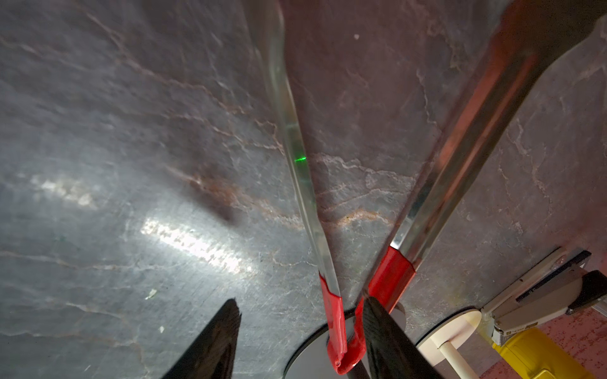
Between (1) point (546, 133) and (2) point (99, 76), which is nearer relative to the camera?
(2) point (99, 76)

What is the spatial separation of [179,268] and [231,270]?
0.087 ft

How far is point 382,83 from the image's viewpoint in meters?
0.101

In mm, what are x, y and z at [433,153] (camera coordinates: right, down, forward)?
(83, -20, 134)

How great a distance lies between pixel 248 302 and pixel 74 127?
0.119m

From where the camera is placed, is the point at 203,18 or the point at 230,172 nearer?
the point at 203,18

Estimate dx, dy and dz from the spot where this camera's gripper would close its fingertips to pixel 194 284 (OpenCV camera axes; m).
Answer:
(-0.058, -0.001, 0.022)

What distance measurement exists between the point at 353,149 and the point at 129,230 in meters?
0.110

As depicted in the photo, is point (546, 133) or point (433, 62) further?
point (546, 133)

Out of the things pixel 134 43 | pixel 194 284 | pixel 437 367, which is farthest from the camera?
pixel 437 367

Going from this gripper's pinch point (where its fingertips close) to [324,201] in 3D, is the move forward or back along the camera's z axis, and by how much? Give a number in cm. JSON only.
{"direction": "forward", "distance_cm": 2.6}

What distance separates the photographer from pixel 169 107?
0.077m

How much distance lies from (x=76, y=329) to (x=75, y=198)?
72mm

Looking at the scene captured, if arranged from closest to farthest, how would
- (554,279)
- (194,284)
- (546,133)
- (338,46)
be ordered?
1. (338,46)
2. (194,284)
3. (546,133)
4. (554,279)

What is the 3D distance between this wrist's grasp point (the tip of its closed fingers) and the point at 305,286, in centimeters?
5.7

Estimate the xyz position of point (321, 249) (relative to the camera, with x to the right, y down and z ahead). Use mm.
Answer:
(13, 37, 137)

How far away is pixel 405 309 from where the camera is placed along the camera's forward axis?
0.740 ft

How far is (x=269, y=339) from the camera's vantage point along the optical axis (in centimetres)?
16.5

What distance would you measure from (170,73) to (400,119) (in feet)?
0.349

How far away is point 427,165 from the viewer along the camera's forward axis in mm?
137

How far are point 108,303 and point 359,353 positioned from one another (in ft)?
0.612

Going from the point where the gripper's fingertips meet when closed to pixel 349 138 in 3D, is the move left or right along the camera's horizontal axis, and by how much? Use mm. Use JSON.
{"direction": "right", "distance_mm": 25}

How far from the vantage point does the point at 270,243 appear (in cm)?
12.2

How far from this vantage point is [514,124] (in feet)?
0.488

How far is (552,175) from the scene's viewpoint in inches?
7.98

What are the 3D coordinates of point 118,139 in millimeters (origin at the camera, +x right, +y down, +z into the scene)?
(-66, -16, 76)

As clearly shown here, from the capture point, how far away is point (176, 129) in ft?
0.266
